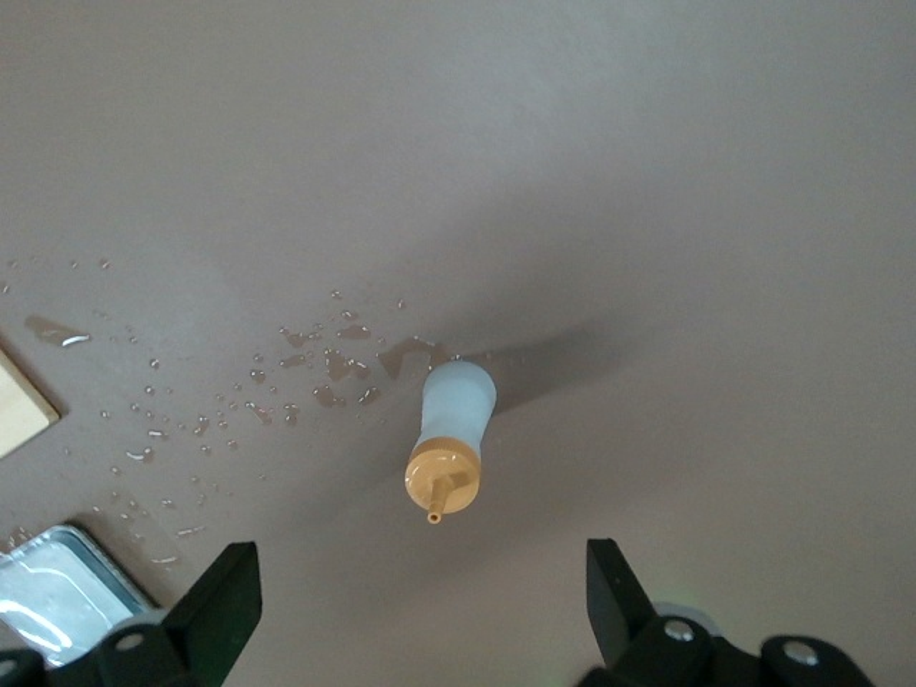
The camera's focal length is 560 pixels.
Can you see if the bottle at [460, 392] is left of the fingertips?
no
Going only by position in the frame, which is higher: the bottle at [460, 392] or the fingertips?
the bottle at [460, 392]
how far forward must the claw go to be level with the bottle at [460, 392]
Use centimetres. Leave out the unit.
31.0
